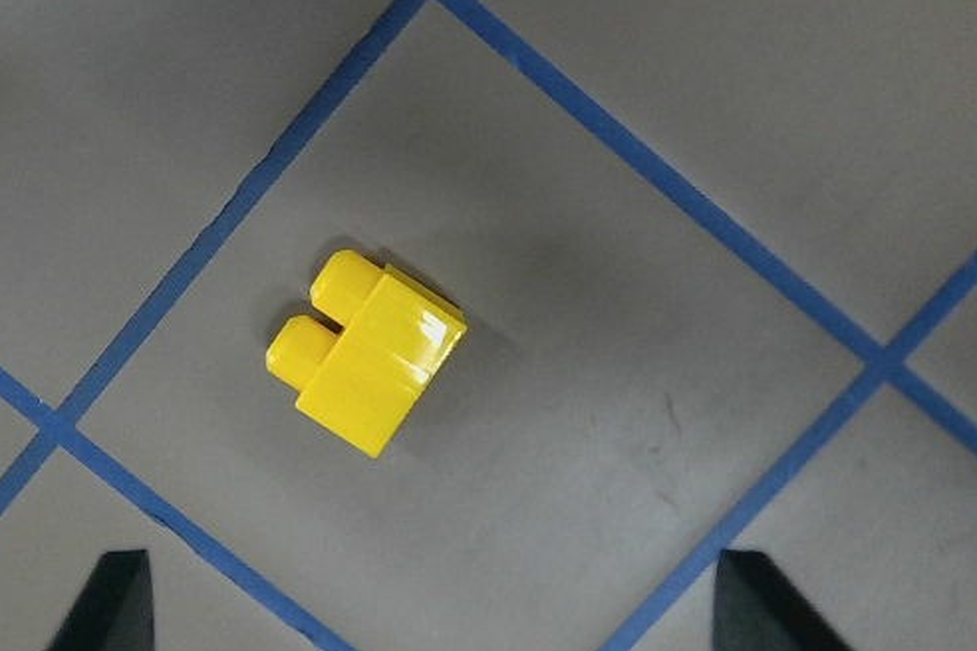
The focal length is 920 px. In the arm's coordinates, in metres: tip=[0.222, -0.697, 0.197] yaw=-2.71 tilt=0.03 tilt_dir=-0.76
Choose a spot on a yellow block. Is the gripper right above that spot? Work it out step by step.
Yellow block: at (358, 378)
Spot straight below the gripper: (409, 350)
Offset right in the image ≈ -0.020 m
Offset up in the image ≈ -0.010 m
Image right, in the arm's axes = (cos(yaw), sin(yaw)) = (cos(-2.71), sin(-2.71)) = (-0.908, -0.418)
Image up, in the arm's axes = (-sin(yaw), cos(yaw)) = (0.418, -0.908)
Move = offset right × image right + offset up × image up = -0.020 × (-0.908, -0.418) + (-0.010) × (0.418, -0.908) = (0.014, 0.017) m
Goal = tip + move = (0.222, -0.697) + (0.014, 0.017) = (0.236, -0.680) m
Distance to move = √(0.014² + 0.017²) = 0.022 m
Lined up (within 0.02 m)? 0.022 ≥ 0.02, so no
